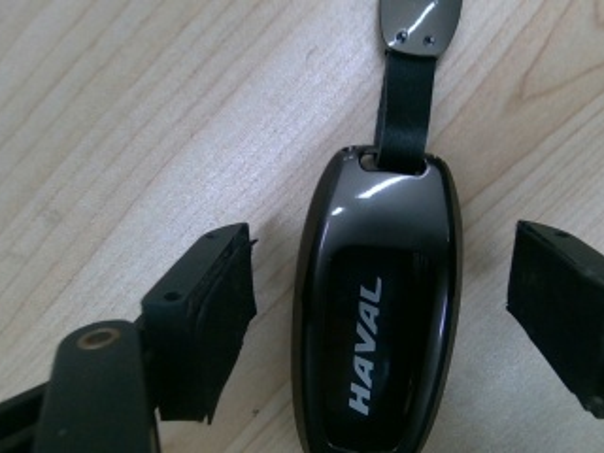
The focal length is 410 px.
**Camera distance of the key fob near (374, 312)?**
103 mm

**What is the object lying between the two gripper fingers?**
It is a Haval car key fob with a short strap.

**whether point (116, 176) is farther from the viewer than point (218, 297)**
yes

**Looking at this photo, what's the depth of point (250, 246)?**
107 mm

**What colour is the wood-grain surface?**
Light beige

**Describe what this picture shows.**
A glossy dark Haval key fob with a strap lies on a pale wood-grain surface between the two black fingers of a gripper.

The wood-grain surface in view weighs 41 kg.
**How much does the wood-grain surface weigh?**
41 kg

